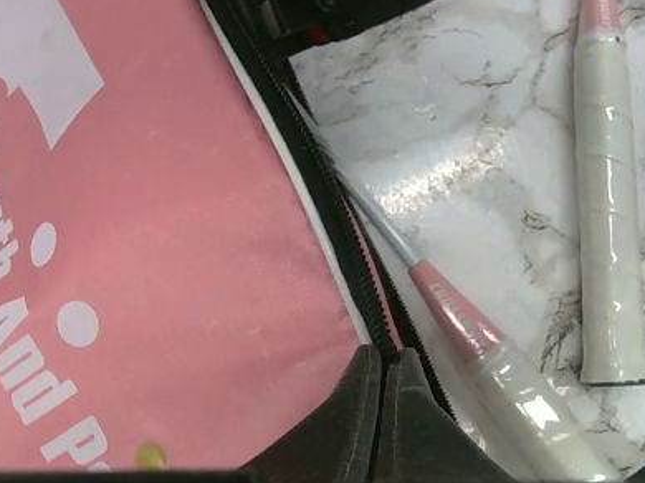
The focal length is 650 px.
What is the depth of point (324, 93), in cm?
28.7
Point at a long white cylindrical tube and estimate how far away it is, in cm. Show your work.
Position in the image: (612, 278)
Edges: (577, 170), (634, 168)
Apparent size = √((634 − 577)² + (170 − 168)²) = 57 px
Actual size ≈ 2.5 cm
Depth = focal length × actual size ÷ apparent size = 650 × 2.5 ÷ 57 = 28.5 cm
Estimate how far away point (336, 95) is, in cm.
28.8
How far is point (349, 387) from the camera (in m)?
0.117
